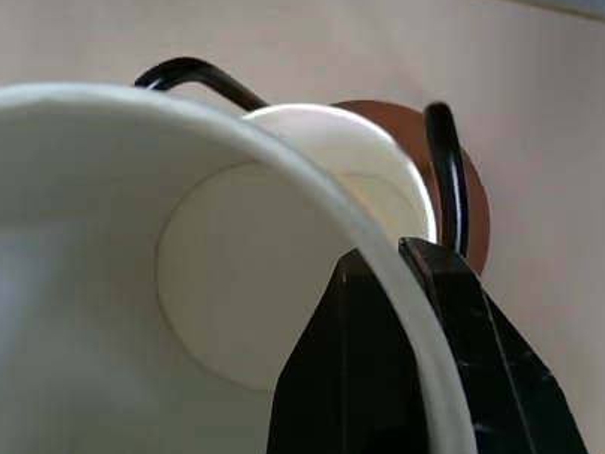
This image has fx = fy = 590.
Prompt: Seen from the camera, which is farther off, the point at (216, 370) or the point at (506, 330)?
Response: The point at (216, 370).

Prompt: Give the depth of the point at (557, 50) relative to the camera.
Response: ~237 mm.

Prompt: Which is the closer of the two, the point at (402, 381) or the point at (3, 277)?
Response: The point at (402, 381).

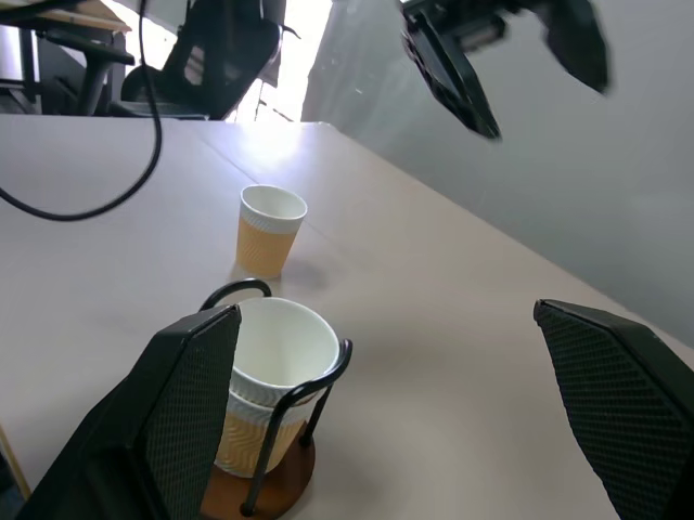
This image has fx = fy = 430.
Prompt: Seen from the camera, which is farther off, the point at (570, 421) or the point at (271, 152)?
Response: The point at (271, 152).

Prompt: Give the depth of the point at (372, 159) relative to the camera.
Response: ~935 mm.

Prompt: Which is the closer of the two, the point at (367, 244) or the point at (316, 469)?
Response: The point at (316, 469).

